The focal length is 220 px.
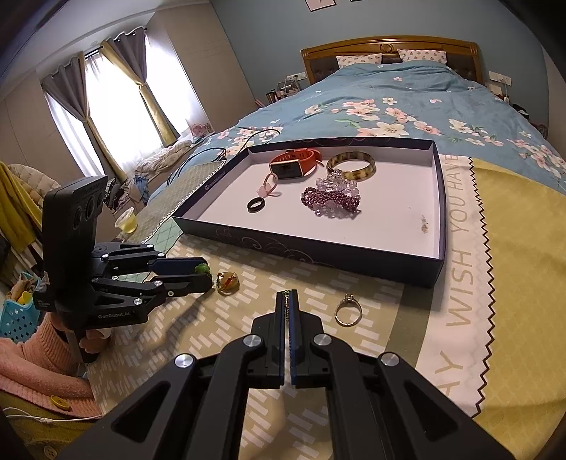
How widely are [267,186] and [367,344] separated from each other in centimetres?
22.0

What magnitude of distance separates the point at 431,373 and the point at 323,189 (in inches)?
7.95

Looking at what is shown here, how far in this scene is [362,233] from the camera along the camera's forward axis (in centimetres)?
18.0

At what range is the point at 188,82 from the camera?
5.701 ft

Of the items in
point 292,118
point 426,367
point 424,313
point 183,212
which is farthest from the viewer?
point 292,118

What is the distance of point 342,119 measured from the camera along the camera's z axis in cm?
52.0

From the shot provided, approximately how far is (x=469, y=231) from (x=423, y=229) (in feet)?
0.158

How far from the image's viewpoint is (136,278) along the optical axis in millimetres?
251

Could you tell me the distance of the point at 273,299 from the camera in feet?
0.544

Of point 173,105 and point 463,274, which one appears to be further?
point 173,105

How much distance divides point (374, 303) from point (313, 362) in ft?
0.270

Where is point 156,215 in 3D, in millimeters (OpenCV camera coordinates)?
(-251, -59, 371)

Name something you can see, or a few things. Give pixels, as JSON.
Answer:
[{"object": "silver ring", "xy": [348, 309]}]

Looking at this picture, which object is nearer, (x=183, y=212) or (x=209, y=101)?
(x=183, y=212)

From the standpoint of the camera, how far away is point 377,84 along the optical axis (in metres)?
0.889

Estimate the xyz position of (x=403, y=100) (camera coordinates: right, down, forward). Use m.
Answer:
(0.490, -0.595, 0.644)

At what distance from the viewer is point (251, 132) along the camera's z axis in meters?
0.949

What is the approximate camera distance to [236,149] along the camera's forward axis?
0.804 meters
